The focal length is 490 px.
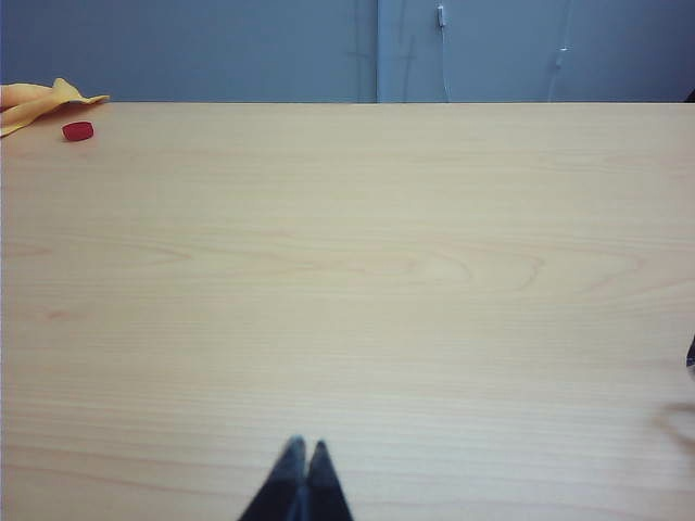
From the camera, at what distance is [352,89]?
1.823 m

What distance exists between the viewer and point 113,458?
9.43 inches

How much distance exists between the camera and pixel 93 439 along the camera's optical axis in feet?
0.816

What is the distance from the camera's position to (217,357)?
0.960 ft

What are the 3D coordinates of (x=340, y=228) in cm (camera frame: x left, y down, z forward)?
(1.4, -2.8, 41.0)

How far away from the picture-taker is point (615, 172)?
48.5cm

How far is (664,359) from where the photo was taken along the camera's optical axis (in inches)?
11.17

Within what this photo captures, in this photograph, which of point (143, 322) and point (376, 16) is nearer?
point (143, 322)

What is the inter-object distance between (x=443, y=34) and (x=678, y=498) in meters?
1.735

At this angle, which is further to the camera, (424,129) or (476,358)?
(424,129)

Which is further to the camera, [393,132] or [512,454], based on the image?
[393,132]

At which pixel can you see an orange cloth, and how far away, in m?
[38, 100], 0.635 m

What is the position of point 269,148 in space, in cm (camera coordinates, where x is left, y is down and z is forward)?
(9.8, -12.8, 55.5)

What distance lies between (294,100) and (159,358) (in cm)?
170.6

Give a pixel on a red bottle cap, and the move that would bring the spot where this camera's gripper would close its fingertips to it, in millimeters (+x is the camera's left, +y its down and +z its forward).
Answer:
[76, 130], offset (323, -194, 493)

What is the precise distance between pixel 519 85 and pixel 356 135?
4.623ft

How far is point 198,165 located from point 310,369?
0.320 metres

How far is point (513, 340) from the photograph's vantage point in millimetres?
298

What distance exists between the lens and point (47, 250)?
0.393 m
